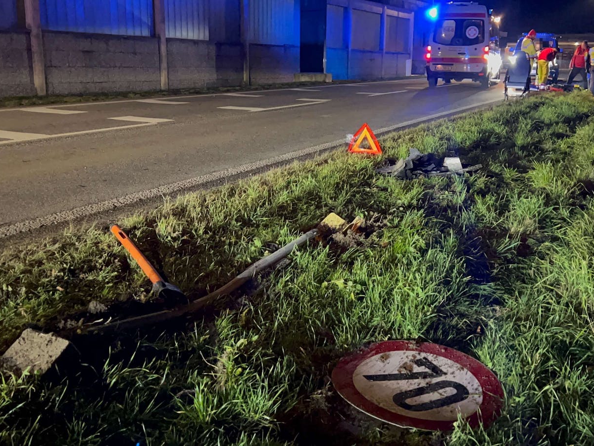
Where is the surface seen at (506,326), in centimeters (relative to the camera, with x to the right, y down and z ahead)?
(99, 49, 278)

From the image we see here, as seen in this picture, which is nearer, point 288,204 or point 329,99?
point 288,204

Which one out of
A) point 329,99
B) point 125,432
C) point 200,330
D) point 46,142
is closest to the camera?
point 125,432

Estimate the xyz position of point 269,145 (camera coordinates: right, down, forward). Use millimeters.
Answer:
(-369, -1025, 7742)

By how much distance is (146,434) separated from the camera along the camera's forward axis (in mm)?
1986

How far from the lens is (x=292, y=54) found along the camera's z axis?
80.6 feet

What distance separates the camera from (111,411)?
207 centimetres

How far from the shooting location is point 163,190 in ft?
17.0

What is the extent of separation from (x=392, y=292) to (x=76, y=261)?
1.75 m

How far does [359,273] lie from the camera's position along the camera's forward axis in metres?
3.23

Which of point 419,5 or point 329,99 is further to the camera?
point 419,5

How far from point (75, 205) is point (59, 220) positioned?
397 mm

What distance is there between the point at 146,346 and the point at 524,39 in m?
15.9

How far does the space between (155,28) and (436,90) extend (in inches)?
381

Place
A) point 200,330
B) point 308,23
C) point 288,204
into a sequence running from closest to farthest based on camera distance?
point 200,330
point 288,204
point 308,23

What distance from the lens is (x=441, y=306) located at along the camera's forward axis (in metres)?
3.03

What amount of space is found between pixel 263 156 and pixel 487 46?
17.2 m

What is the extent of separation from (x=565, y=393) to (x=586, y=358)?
0.38 metres

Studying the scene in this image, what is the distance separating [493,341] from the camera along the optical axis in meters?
2.69

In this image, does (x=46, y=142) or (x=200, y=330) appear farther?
(x=46, y=142)

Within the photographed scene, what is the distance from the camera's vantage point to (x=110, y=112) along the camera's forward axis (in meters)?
10.8

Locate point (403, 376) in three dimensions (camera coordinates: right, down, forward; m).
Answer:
(0.44, 0.64, 2.45)

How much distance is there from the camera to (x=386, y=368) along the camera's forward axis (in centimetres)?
250
